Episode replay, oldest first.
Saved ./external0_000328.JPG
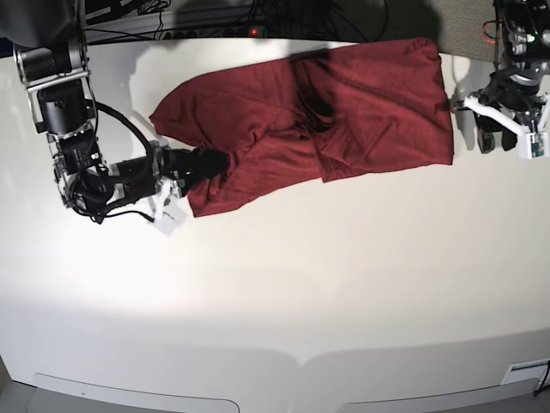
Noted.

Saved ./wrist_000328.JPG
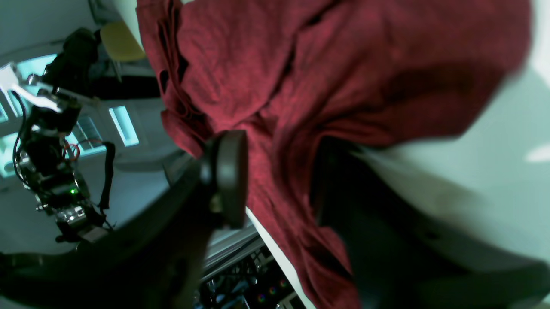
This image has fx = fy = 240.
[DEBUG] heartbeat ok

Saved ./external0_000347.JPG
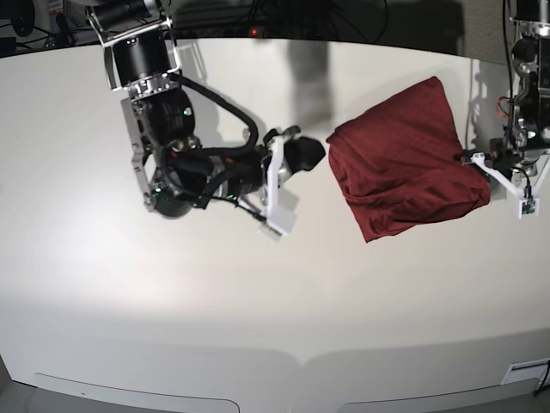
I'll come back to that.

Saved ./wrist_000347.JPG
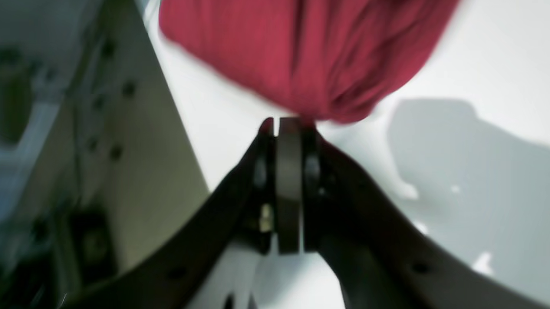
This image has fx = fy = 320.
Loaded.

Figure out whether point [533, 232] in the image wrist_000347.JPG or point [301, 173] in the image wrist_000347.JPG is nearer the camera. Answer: Point [301, 173] in the image wrist_000347.JPG, I think.
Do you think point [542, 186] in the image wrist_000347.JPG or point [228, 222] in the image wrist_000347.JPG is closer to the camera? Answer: Point [228, 222] in the image wrist_000347.JPG, by the look of it.
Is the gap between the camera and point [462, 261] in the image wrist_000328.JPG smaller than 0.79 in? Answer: No.
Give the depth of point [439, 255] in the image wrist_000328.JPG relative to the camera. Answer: The depth is 2.0 in.
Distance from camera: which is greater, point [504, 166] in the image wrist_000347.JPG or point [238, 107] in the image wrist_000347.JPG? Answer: I'd go with point [238, 107] in the image wrist_000347.JPG.
